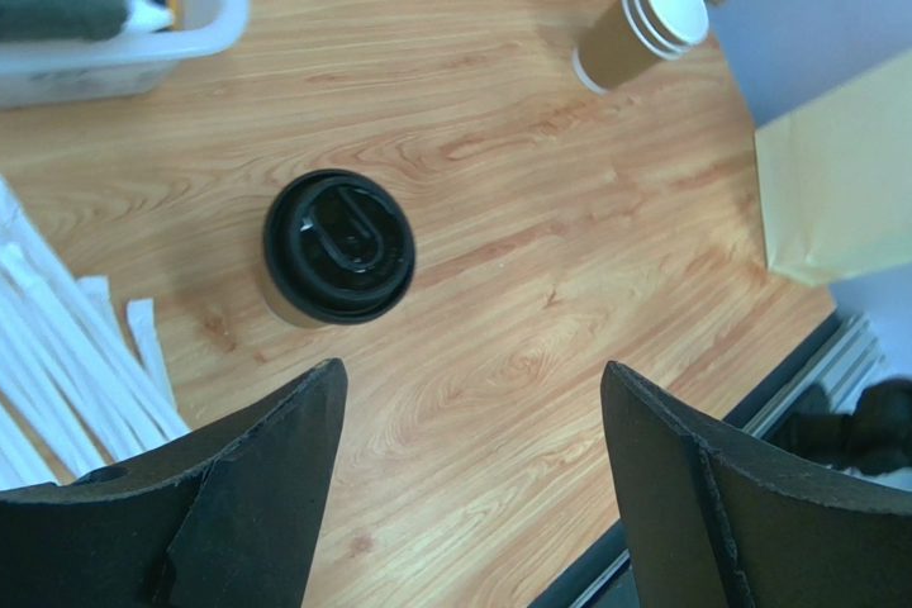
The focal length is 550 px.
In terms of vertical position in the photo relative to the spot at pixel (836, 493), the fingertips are further up.
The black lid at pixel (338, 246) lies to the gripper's left.
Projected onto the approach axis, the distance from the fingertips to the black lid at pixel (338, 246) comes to 13.4 cm.
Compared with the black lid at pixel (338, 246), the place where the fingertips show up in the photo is lower.
